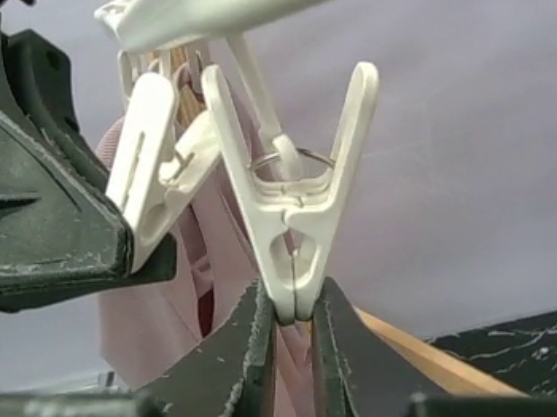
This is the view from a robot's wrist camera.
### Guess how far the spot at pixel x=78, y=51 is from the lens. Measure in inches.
Around 23.1 inches.

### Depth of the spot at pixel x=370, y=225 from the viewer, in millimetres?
Roughly 667 millimetres from the viewpoint.

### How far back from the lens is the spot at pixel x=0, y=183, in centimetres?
About 18.4 centimetres from the camera.

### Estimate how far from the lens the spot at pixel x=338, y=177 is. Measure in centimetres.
13.2 centimetres, roughly.

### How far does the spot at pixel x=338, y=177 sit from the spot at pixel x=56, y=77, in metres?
It's about 0.147 metres.

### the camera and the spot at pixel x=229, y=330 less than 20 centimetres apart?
Yes.

